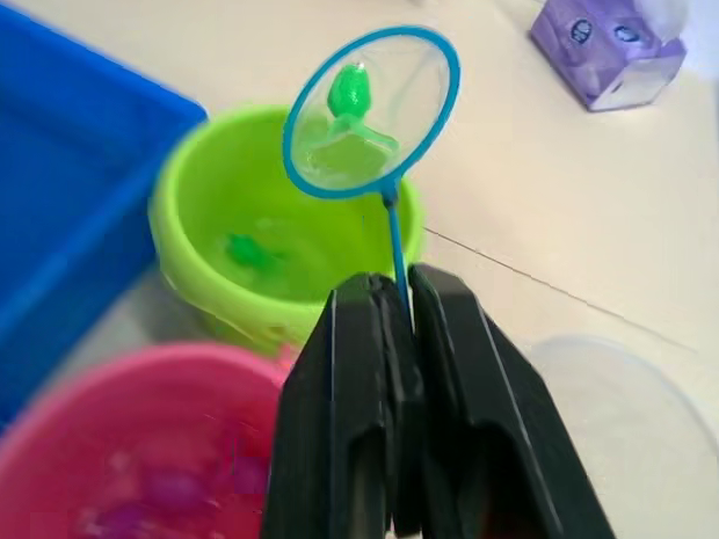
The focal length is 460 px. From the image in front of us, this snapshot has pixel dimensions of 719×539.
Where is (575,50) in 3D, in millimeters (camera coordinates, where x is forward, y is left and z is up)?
(480, -233, 236)

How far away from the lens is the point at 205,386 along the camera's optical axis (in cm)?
16.5

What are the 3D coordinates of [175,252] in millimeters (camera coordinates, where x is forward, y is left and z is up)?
(174, 70, 7)

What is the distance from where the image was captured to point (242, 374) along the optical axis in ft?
0.534

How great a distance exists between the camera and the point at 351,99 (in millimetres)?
170

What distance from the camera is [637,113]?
0.522m

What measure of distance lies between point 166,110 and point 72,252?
110 millimetres

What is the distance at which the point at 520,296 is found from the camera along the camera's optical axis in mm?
321

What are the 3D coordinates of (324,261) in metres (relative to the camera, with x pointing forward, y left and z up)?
(0.254, 0.020, 0.005)

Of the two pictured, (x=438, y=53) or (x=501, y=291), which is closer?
(x=438, y=53)

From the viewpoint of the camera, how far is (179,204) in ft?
0.620

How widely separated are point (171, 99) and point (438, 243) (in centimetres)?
19.0

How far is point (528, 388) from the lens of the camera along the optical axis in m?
0.061

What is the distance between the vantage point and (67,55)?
24.7cm

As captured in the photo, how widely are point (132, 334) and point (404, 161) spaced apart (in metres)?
0.160

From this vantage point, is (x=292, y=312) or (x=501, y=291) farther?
(x=501, y=291)

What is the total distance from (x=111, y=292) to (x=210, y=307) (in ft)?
0.254

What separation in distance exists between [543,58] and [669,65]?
12.9 centimetres

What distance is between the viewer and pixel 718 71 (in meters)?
0.561
